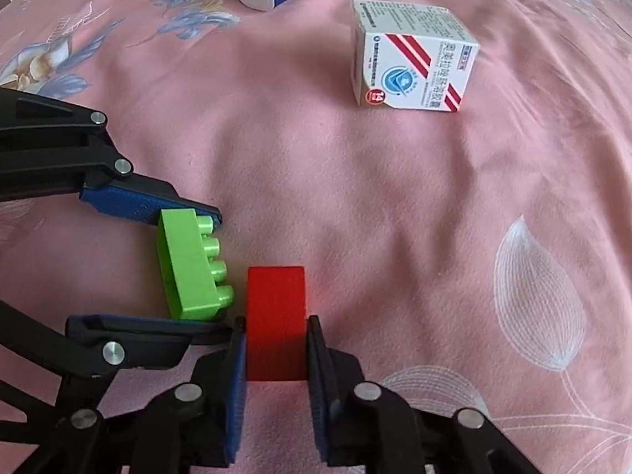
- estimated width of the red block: 0.019 metres
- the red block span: 0.039 metres
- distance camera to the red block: 0.112 metres
